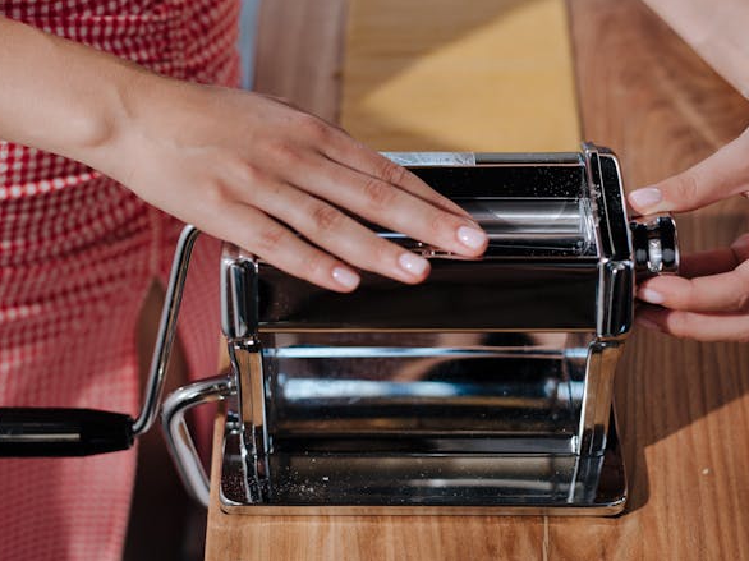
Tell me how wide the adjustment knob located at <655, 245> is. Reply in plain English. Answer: 25 millimetres
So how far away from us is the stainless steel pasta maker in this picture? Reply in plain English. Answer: 813 millimetres.
